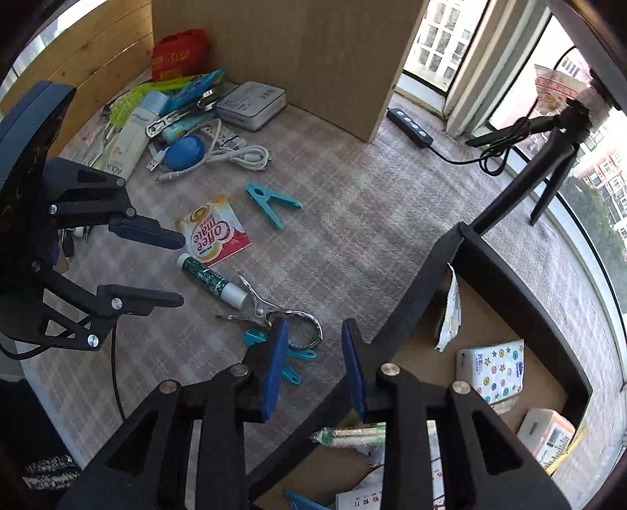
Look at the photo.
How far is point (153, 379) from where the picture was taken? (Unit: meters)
approx. 0.165 meters
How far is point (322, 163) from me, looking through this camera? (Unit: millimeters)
approx. 231 millimeters
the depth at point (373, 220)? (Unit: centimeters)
approx. 21.2 centimeters
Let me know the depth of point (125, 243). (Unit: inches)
approx. 7.9 inches
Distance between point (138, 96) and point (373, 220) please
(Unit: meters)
approx. 0.357 meters
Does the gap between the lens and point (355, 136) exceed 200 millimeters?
yes
